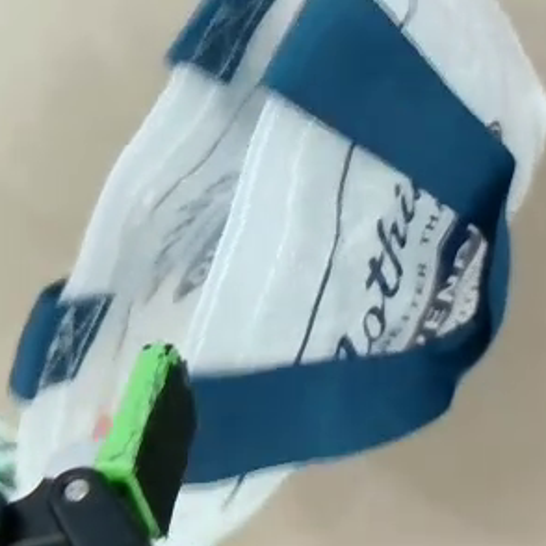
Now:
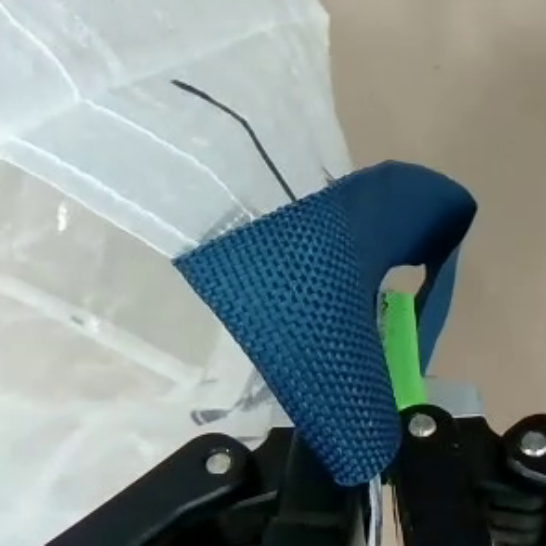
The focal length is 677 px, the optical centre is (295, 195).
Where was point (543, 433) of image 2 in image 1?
out of view
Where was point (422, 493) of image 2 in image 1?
on the gripper
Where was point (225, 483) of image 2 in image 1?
on the gripper
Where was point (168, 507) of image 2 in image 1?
on the gripper
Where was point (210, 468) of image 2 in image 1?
on the gripper
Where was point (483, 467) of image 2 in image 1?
on the gripper
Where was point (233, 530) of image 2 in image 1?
on the gripper
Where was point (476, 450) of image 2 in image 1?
on the gripper
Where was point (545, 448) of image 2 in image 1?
on the gripper
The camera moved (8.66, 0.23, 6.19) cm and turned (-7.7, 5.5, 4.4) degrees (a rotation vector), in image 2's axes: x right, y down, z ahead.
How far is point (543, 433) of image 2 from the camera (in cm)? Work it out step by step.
In image 1: out of view, so can't triangulate
Depth by eye ≈ 9.2 cm
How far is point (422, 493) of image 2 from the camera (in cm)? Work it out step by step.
In image 1: it moves with the camera, so can't triangulate
Depth by eye ≈ 8.3 cm
